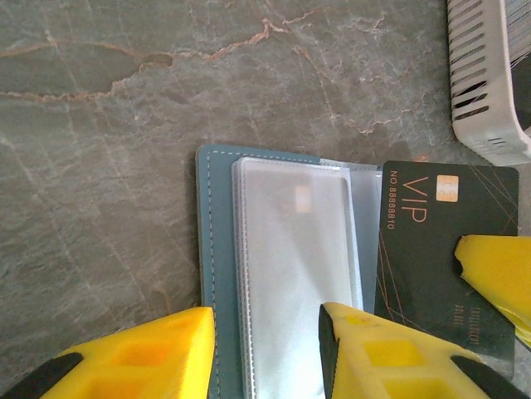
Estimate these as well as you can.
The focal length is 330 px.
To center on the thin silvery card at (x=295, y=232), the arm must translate right.
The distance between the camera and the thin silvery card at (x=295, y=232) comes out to 0.127 m.
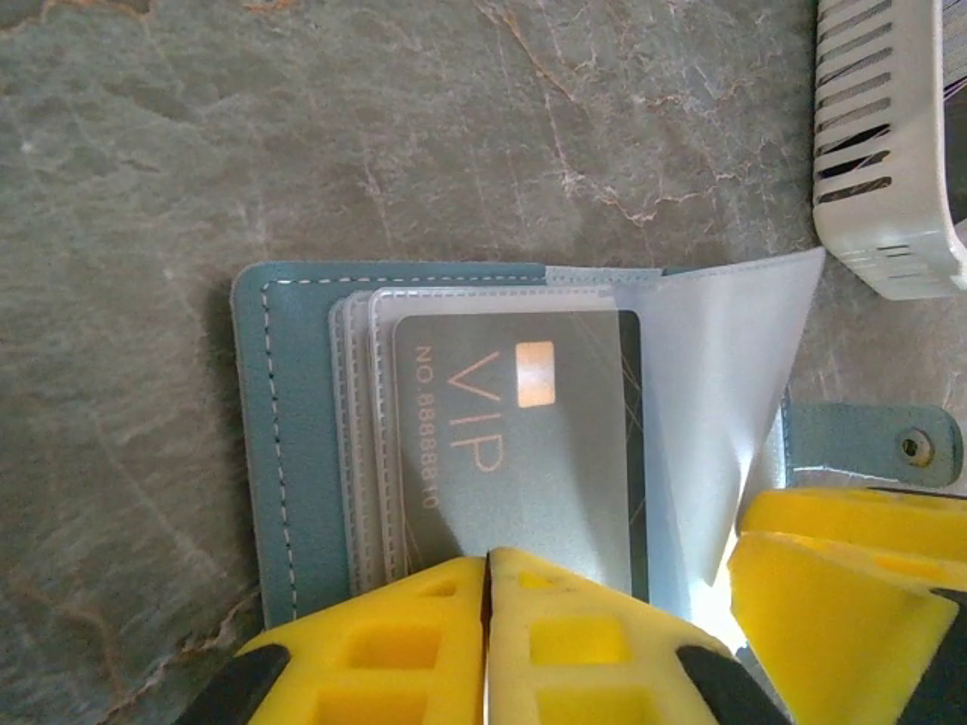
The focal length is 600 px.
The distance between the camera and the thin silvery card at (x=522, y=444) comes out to 0.102 m.
